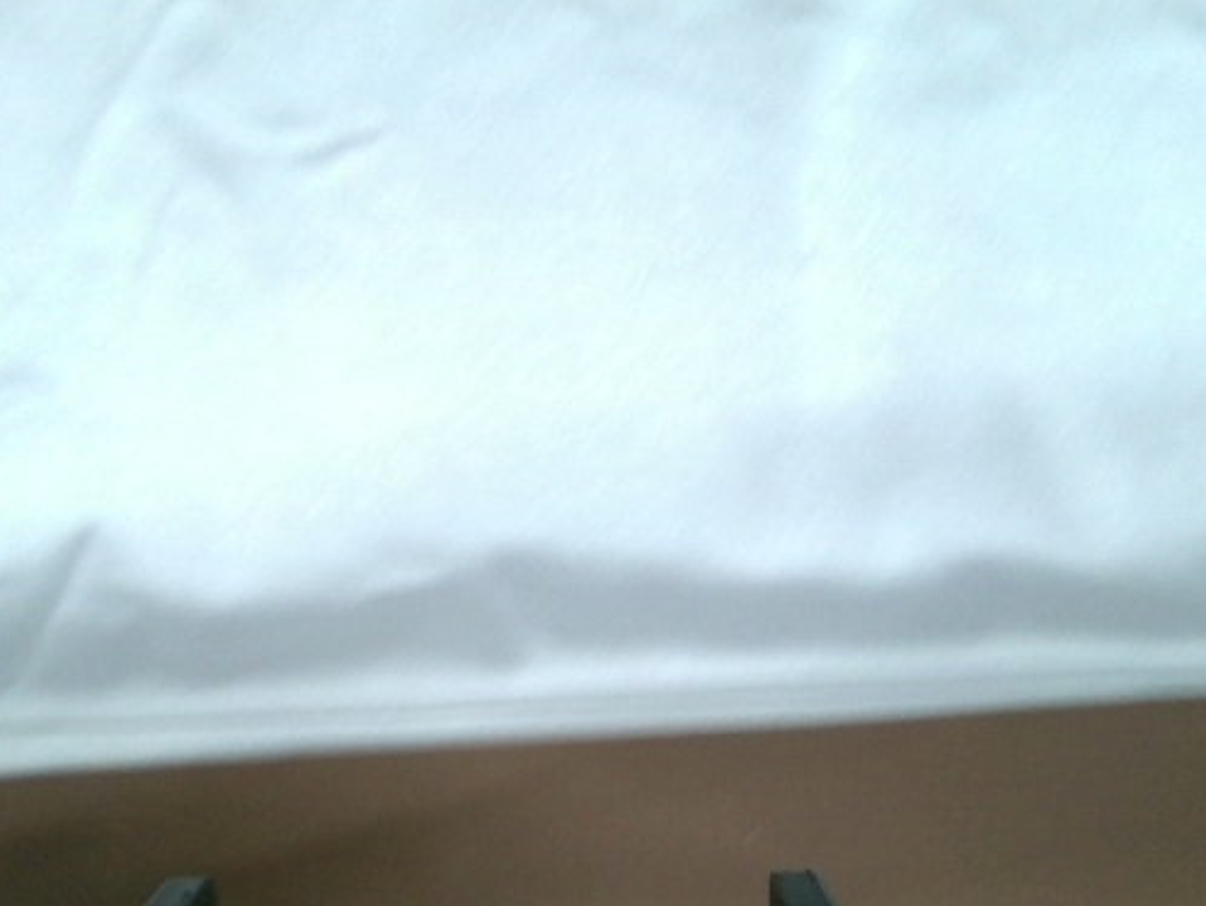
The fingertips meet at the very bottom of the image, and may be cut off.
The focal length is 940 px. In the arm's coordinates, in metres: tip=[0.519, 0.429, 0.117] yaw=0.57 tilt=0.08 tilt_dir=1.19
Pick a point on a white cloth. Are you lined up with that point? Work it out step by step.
White cloth: pixel (323, 352)
Where the gripper would land: (493, 718)
Offset right in the picture ~ -0.047 m
Offset up in the picture ~ 0.108 m
Picture right, in the arm's axes = (cos(yaw), sin(yaw)) = (cos(0.57), sin(0.57)) = (0.842, 0.540)
Picture up, in the arm's axes = (-sin(yaw), cos(yaw)) = (-0.540, 0.842)
Move = offset right * picture right + offset up * picture up = -0.047 * (0.842, 0.540) + 0.108 * (-0.540, 0.842) = (-0.098, 0.066) m
New position = tip + move = (0.519, 0.429) + (-0.098, 0.066) = (0.421, 0.495) m
Length of the move = sqrt((-0.098)**2 + 0.066**2) = 0.118 m
Lined up (within 0.02 m)? 0.118 >= 0.02, so no
